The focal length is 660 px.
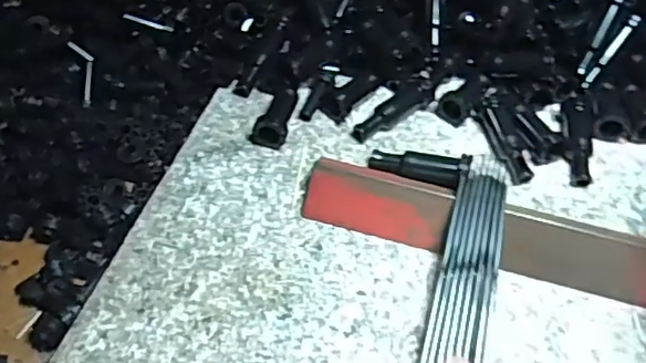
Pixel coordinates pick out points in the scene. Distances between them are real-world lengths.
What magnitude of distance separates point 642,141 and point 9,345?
44.2 centimetres

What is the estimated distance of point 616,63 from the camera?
49.9 centimetres

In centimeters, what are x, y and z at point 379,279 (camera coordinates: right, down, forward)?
(3.4, 5.7, 40.6)

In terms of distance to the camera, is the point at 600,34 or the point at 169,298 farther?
the point at 600,34

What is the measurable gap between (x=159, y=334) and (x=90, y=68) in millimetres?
230

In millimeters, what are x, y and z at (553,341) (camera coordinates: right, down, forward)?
(130, 89, 388)

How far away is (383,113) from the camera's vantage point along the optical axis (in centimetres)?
46.7

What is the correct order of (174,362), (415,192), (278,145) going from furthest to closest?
1. (278,145)
2. (415,192)
3. (174,362)

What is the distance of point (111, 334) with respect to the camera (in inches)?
14.79

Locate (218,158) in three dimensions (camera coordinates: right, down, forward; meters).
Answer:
(-0.071, -0.017, 0.453)

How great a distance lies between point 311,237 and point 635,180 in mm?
231

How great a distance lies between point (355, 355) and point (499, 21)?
0.267 metres

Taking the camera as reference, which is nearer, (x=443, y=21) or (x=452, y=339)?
(x=452, y=339)

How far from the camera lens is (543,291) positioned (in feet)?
1.339

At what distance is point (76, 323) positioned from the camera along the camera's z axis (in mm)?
379

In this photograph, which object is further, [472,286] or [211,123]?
[211,123]

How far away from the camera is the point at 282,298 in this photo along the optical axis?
39.4cm

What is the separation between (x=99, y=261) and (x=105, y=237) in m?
0.022

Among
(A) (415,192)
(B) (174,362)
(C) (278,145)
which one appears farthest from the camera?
(C) (278,145)

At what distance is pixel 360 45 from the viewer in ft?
1.629

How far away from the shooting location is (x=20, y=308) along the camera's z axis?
411 millimetres

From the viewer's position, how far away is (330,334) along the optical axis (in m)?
0.383

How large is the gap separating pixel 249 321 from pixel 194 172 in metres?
0.113
